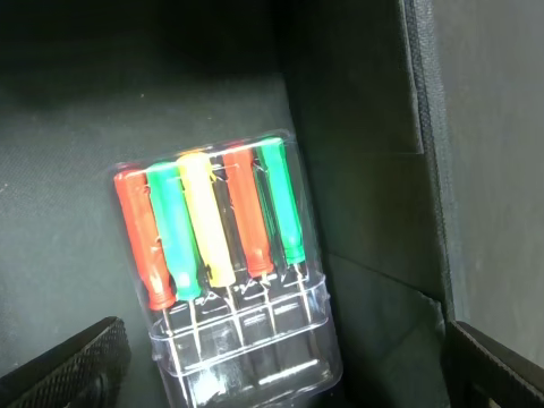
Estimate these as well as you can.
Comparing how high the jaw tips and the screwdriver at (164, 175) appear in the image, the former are lower.
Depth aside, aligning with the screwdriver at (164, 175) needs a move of 1.7 inches to the left and 1.0 inches up.
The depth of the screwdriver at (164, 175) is 5.2 inches.
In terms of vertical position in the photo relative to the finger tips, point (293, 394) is further down.
